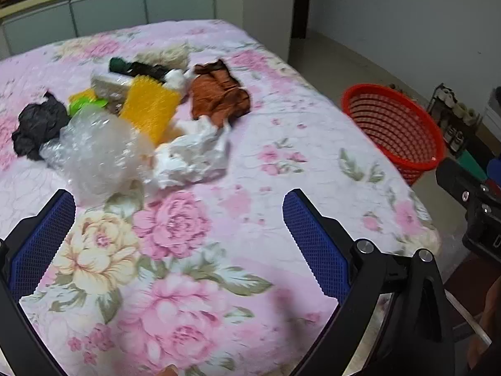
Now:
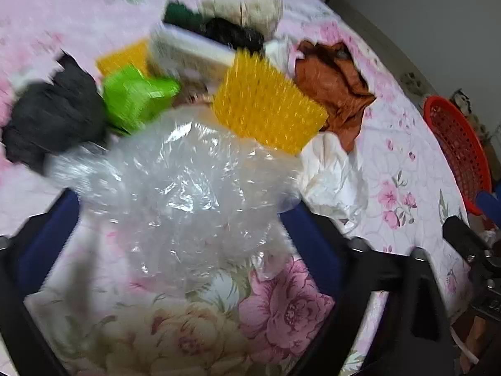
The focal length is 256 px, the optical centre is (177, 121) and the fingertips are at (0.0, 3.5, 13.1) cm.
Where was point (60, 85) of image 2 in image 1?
[45, 105]
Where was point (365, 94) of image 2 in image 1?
[231, 87]
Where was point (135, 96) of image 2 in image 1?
[83, 109]
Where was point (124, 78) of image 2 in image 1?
[80, 102]
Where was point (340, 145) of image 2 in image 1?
[210, 122]
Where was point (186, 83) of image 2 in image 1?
[112, 100]
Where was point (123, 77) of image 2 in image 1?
[79, 101]
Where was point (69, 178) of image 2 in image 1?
[48, 151]
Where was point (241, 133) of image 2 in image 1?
[134, 120]
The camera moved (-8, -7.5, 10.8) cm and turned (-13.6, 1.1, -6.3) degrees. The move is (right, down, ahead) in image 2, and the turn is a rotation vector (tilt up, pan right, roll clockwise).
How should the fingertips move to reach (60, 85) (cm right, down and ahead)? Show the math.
Match in image 1: (45, 105)
Lens distortion: noticeable, but triangulation still works here
With the camera's turn undone = (45, 105) rotated by (13.6, -1.1, 6.3) degrees = (38, 25)
Disparity in y = 25 - 85 = -60 px
Pixels from centre = 25 - 121 = -96 px
Depth = (focal length * move down - pixels from centre * move ahead) / disparity = (256 * (-7.5) - (-96) * 10.8) / (-60) = (-1920 - (-1036.8)) / (-60) = -883.2 / (-60) = 14.7 cm
Right of the camera ≈ -7.3 cm
Down from the camera ≈ -2.3 cm
Offset = (right, down, depth) - fingertips = (-7.3, -2.3, 14.7) - (0.0, 3.5, 13.1) = (-7.3, -5.8, 1.6) cm
Between the fingers? no
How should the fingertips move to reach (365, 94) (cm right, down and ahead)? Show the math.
Match in image 1: (231, 87)
Lens distortion: too large to triangulate
Depth ≈ 15.4 cm
Right of the camera ≈ 14.2 cm
Down from the camera ≈ -2.1 cm
Offset = (right, down, depth) - fingertips = (14.2, -2.1, 15.4) - (0.0, 3.5, 13.1) = (14.2, -5.6, 2.3) cm
Between the fingers? no
